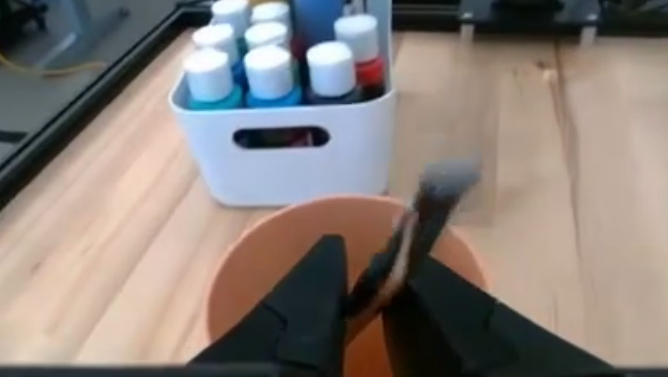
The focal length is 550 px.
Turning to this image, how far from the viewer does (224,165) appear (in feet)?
1.100

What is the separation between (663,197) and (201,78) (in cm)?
29.2

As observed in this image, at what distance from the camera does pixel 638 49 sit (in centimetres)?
48.4

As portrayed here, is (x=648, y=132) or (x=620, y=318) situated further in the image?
(x=648, y=132)

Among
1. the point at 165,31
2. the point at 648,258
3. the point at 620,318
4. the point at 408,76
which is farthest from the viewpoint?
the point at 165,31

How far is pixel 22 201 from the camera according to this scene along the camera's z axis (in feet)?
1.286

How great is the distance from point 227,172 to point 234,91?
2.04 inches

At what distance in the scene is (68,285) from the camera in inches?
12.87

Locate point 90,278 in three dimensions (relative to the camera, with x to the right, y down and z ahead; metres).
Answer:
(-0.150, 0.055, 0.330)

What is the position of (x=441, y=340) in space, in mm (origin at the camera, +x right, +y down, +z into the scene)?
(13, 19, 70)

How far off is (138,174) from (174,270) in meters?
0.110

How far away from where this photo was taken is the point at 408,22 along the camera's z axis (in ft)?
1.805

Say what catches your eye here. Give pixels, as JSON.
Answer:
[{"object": "brush", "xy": [421, 206]}]

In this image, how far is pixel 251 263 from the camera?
0.165 metres

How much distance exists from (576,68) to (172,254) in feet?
1.203

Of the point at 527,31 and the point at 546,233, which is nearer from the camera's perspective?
the point at 546,233

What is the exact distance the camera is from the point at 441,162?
0.389m

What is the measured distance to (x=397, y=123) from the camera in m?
0.430
